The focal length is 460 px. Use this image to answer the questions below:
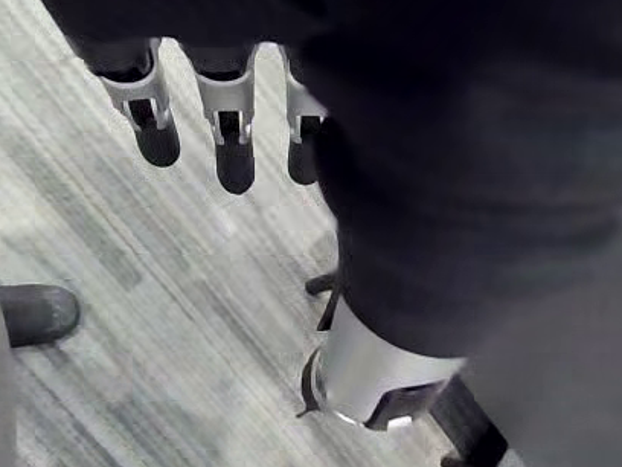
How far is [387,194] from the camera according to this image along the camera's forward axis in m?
0.07

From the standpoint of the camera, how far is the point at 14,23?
0.57m

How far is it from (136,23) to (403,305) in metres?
0.07

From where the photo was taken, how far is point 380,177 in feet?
0.23

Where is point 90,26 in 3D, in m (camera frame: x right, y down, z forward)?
(-0.039, -0.036, 0.081)

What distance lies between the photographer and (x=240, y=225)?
661 millimetres

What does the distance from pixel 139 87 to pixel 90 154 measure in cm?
50.0

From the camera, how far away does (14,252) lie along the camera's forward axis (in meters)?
0.53

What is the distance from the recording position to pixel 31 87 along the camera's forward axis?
566mm

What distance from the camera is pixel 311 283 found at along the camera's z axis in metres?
0.70

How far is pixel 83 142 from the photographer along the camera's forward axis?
584mm

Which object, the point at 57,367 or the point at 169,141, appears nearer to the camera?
the point at 169,141

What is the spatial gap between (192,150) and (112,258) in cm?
18.8

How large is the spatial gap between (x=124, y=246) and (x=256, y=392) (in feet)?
0.88

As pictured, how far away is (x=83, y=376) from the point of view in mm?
530

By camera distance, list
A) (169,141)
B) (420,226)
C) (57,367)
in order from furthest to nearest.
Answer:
(57,367) → (169,141) → (420,226)

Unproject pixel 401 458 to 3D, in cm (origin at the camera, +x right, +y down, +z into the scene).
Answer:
(14.3, 35.9, 73.7)

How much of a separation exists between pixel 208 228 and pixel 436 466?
0.54 metres

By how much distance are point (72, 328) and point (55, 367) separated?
0.148ft

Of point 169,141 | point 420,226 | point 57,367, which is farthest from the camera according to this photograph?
point 57,367

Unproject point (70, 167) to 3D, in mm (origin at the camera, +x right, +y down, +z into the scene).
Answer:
(-300, -82, 572)

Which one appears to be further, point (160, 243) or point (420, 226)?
point (160, 243)
